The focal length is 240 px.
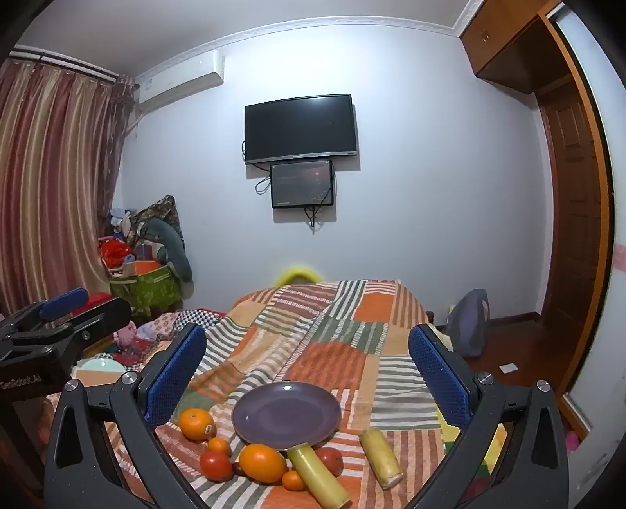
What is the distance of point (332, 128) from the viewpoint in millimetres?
1356

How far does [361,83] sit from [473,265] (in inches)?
59.57

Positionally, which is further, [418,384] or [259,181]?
[259,181]

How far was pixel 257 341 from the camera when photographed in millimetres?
660

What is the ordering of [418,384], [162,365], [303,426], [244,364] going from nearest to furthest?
[162,365] < [303,426] < [418,384] < [244,364]

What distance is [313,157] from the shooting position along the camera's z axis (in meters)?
1.42

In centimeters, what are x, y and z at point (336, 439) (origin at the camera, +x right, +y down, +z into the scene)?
(4.9, 29.0, 31.1)

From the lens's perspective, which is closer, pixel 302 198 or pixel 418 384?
pixel 418 384

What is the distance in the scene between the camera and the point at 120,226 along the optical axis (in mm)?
1540

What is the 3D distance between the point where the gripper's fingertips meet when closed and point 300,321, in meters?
0.63

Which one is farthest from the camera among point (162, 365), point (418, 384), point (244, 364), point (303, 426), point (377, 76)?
point (377, 76)

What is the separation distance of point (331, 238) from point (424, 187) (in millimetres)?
718

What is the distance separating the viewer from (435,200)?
1.42m

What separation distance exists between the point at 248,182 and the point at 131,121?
1546 mm

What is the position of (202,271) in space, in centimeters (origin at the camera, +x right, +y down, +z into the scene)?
(-80.6, 8.7, 175.9)

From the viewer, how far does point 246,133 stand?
1433 millimetres

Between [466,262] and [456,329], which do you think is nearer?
[456,329]

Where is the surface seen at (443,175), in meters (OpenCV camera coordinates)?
(0.921, -0.567, 1.372)

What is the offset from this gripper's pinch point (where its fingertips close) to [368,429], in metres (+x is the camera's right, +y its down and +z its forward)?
(0.097, 0.231, 0.174)

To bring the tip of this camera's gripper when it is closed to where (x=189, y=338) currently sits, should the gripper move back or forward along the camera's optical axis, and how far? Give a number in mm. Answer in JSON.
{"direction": "back", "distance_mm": 33}

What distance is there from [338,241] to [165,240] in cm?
125.4

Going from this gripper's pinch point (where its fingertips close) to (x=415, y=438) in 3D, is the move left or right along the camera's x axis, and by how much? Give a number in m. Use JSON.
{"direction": "right", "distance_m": 0.178}

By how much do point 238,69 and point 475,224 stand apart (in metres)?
2.12

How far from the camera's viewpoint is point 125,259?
1.41 metres

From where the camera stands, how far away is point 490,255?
1419 millimetres

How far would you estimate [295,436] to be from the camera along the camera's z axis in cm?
32.2

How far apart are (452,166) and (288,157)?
111.8cm
